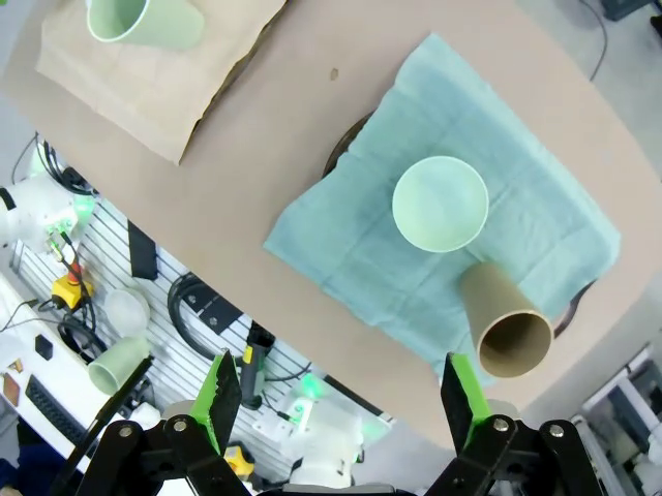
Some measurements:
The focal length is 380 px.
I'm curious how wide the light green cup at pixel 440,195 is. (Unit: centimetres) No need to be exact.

About 11 centimetres

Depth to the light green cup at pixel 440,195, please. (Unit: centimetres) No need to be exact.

About 43 centimetres

